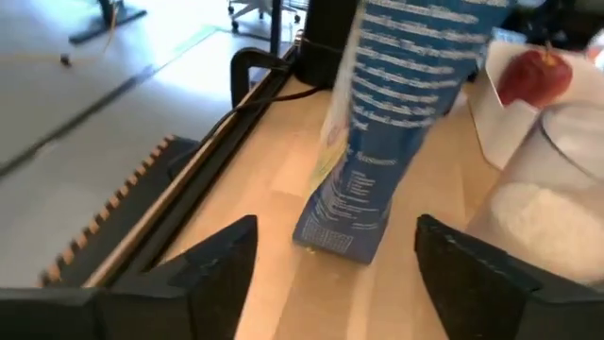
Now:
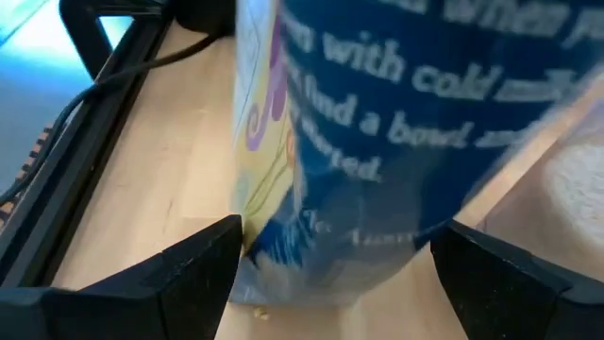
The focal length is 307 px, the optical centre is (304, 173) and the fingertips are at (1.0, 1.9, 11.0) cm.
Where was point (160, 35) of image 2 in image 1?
[284, 82]
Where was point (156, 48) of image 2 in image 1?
[279, 90]
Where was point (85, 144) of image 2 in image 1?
[229, 139]
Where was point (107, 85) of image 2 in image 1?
[249, 106]
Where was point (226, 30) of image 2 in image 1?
[325, 86]
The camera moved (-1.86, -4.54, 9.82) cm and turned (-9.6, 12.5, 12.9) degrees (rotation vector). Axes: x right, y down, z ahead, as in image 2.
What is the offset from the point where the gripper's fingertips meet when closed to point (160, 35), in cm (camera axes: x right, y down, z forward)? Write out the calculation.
Same point in image 1: (284, 82)
Lens distortion: small, but the point shifts too little to triangulate reliably
Depth by eye: about 27.6 cm
Right of the camera: about -13.1 cm
Down from the camera: about -12.5 cm
Offset = (right, down, depth) - fingertips = (-13.1, -12.5, 27.6) - (1.0, 1.9, 11.0) = (-14.1, -14.4, 16.6) cm
Between the fingers? no
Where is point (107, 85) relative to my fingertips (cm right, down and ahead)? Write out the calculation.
Same point in image 1: (249, 106)
Lens distortion: small
With the camera's turn undone = (249, 106) rotated by (9.6, -12.5, -12.9) degrees = (149, 67)
Disparity in x = 149 - 107 = 42 px
Pixels from centre = 149 - 304 = -155 px
Depth = (focal length * move right - pixels from centre * move ahead) / disparity = (307 * (-1.86) - (-155) * 9.82) / 42 = (-571.02 - (-1522.1)) / 42 = 951.08 / 42 = 22.6 cm
Right of the camera: about -14.8 cm
Down from the camera: about -6.5 cm
Offset = (right, down, depth) - fingertips = (-14.8, -6.5, 22.6) - (1.0, 1.9, 11.0) = (-15.8, -8.4, 11.6) cm
Between the fingers? no
